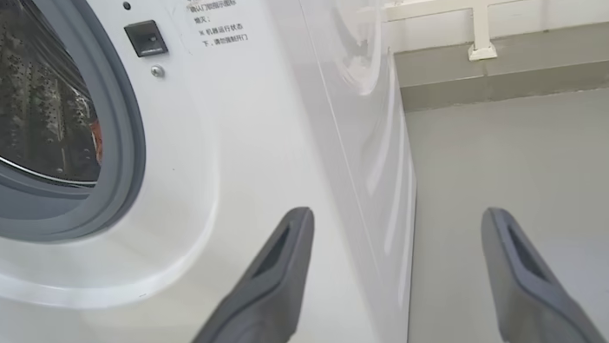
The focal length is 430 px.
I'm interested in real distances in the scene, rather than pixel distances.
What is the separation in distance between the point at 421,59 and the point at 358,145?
2.546 ft

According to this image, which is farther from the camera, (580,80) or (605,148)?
(580,80)

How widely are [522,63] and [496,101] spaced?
108 millimetres

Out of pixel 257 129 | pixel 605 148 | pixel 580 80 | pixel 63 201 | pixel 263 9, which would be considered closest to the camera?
pixel 263 9

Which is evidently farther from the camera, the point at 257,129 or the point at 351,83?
the point at 351,83

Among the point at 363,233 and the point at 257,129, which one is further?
the point at 363,233

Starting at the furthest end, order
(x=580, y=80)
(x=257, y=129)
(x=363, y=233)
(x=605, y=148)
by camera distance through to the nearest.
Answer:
(x=580, y=80) → (x=605, y=148) → (x=363, y=233) → (x=257, y=129)

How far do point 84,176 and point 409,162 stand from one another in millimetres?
472

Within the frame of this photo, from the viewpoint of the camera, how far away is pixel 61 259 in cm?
47.3

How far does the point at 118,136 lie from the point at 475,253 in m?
0.513

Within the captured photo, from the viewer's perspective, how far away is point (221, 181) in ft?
1.097

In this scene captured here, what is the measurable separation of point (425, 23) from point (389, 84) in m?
0.562

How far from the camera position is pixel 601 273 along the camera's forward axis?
523 mm

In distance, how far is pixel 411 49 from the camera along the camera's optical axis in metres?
1.098

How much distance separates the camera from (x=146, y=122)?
0.342 metres

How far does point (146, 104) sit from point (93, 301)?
255 mm

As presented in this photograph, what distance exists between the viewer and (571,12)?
3.237 feet

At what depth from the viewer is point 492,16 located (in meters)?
1.043

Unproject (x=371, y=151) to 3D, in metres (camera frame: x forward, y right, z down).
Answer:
(0.451, 0.073, -0.021)

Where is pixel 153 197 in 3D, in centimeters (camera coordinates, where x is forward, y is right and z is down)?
(39.2, -12.6, 2.2)

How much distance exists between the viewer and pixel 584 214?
0.612m

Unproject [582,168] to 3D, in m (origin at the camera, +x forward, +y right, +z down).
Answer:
(0.695, 0.505, -0.004)

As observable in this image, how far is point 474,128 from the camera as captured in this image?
906 millimetres
